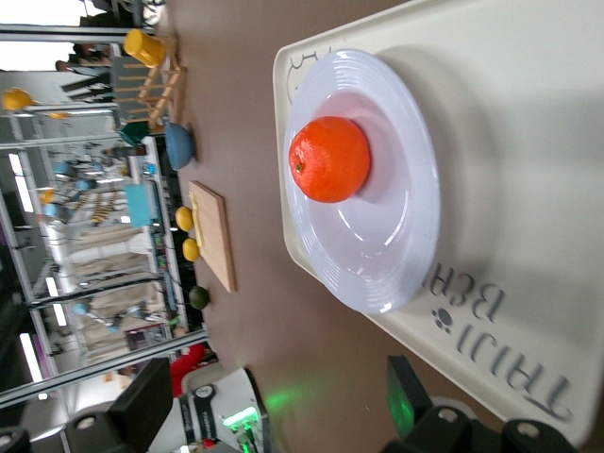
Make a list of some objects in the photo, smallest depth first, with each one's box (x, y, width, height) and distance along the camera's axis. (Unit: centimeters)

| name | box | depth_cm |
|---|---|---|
| orange tangerine | [289, 116, 82, 87] | 29.6 |
| white plate | [283, 49, 157, 264] | 35.2 |
| yellow mug | [124, 29, 42, 39] | 93.7 |
| wooden cutting board | [189, 181, 47, 112] | 95.1 |
| blue bowl | [165, 122, 29, 49] | 99.2 |
| yellow lemon | [176, 206, 17, 25] | 119.9 |
| yellow lemon | [182, 238, 17, 24] | 124.9 |
| green avocado | [189, 286, 21, 24] | 129.6 |

